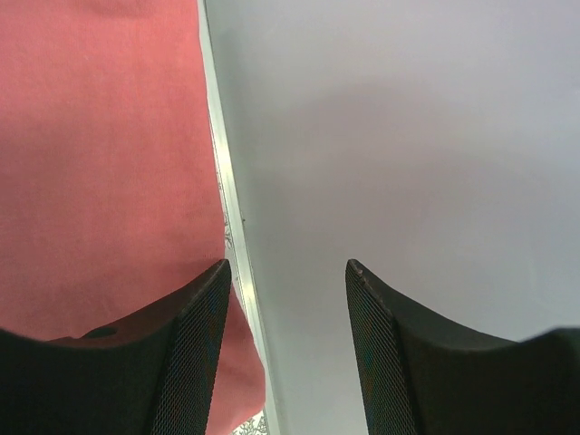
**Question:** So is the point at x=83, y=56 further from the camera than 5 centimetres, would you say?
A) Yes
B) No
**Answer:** A

